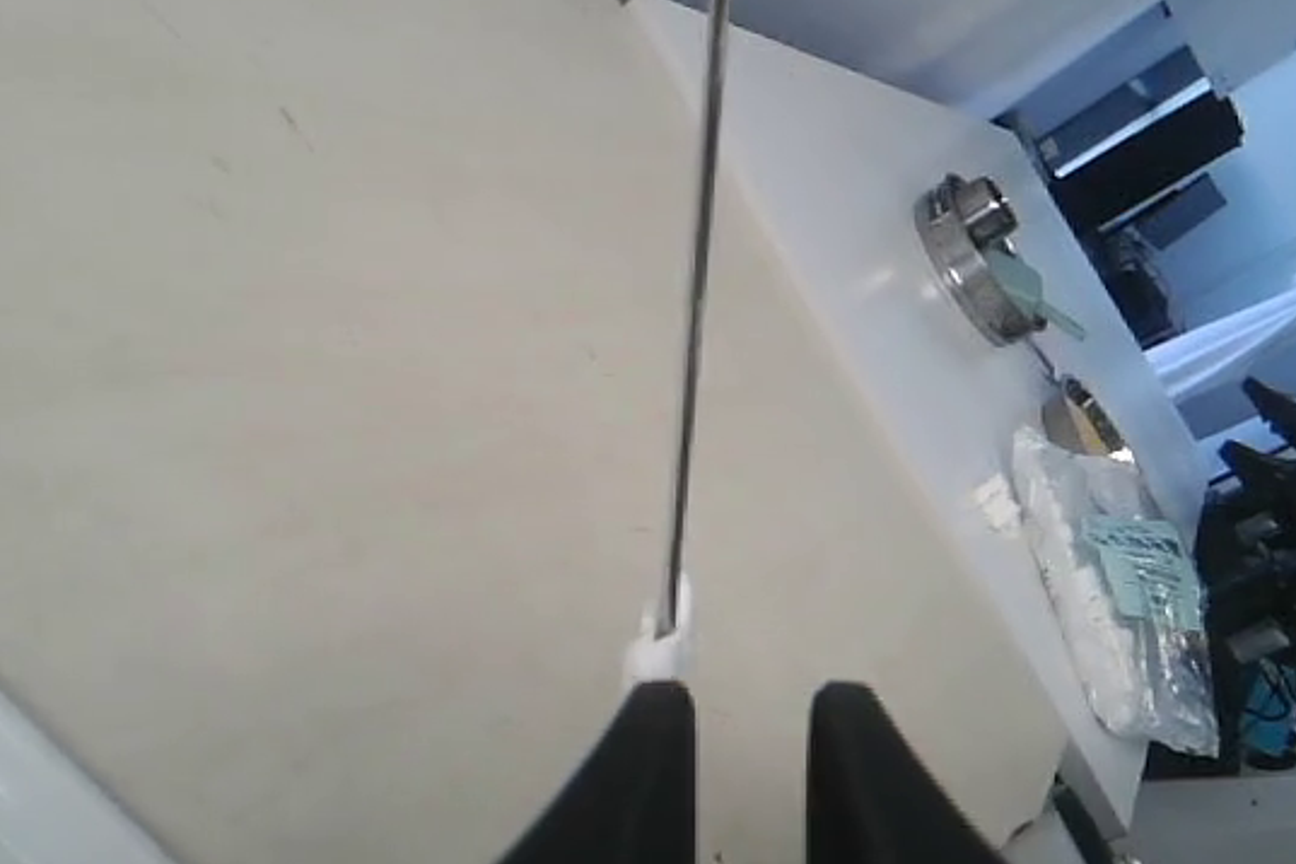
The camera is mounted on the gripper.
If the plastic bag at column 1116, row 563 were pushed to the right in the image, would it end up nearer the photo's centre?
no
To keep the plastic bag at column 1116, row 563 in the shot while discarding one half, right or left, which half goes?
left
